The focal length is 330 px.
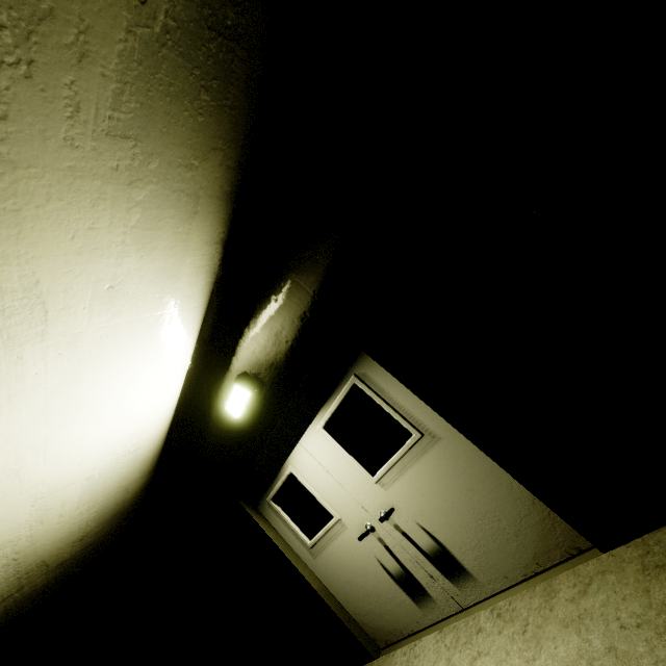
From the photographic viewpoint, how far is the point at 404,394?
2814mm

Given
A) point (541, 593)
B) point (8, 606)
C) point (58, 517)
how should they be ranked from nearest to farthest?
point (541, 593) → point (58, 517) → point (8, 606)

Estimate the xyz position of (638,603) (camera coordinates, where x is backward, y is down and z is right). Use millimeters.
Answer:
(-1799, 1459, 1650)

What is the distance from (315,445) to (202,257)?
218 cm

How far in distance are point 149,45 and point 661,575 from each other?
3723 mm

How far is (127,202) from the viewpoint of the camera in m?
1.92

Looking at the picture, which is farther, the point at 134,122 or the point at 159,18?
the point at 134,122

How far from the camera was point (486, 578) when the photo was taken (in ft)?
9.38

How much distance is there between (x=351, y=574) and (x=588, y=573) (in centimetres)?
245

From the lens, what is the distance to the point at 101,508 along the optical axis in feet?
13.5

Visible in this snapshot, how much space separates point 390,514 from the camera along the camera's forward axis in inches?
123

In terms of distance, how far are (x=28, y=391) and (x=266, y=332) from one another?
1.80 m

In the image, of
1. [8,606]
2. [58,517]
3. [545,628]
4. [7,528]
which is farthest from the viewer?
[8,606]

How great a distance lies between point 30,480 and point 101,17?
10.9 feet

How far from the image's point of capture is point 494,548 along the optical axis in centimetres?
275

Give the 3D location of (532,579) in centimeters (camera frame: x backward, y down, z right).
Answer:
(-264, 195, 158)

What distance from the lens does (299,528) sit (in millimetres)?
4086

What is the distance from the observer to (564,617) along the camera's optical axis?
2113 mm

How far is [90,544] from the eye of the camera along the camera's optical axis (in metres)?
4.54

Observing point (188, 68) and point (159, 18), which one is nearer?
point (159, 18)

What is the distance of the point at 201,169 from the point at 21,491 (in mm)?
3064

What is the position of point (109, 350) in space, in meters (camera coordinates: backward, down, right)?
(-2.54, 0.13, -1.70)

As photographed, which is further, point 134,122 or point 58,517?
point 58,517
